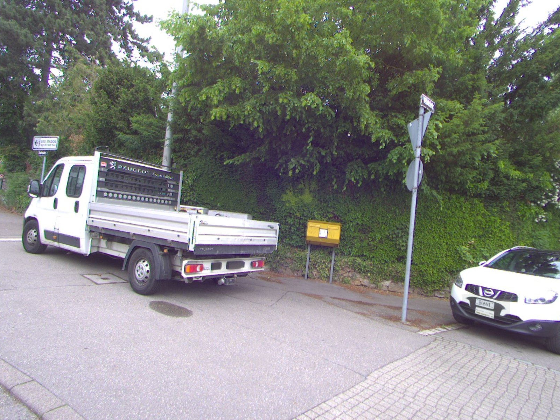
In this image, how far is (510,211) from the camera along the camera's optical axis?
30.1 feet

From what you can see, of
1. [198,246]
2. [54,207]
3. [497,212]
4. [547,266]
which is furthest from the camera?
[497,212]

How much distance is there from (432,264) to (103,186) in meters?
7.76

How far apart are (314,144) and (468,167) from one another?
13.3 feet

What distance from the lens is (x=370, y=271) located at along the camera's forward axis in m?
8.92

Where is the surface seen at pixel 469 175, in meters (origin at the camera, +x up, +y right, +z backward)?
(0.81, 4.59, -8.25)

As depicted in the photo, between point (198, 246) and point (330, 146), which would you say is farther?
point (330, 146)

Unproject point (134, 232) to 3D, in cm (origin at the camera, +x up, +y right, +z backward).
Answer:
(-34, -232, -558)

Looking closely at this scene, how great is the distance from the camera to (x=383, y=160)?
8.56 m

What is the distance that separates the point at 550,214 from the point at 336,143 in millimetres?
6913

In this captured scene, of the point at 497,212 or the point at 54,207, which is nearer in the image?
the point at 54,207

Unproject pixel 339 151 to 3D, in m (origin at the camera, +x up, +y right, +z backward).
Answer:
(1.34, 1.42, -8.22)

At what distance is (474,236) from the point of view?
890 cm

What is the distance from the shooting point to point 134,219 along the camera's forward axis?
5.63m

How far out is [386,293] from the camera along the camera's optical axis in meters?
8.60

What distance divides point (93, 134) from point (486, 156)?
1179 centimetres

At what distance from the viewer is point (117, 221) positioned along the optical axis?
5901 millimetres

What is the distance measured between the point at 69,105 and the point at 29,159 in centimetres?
432

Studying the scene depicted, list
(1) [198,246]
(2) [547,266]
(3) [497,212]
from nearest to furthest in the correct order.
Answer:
(1) [198,246] → (2) [547,266] → (3) [497,212]

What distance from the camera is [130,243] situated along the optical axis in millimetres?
6241

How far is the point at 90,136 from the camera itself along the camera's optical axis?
12.1 m

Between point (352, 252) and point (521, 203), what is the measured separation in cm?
487

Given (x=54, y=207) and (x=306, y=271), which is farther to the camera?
(x=306, y=271)
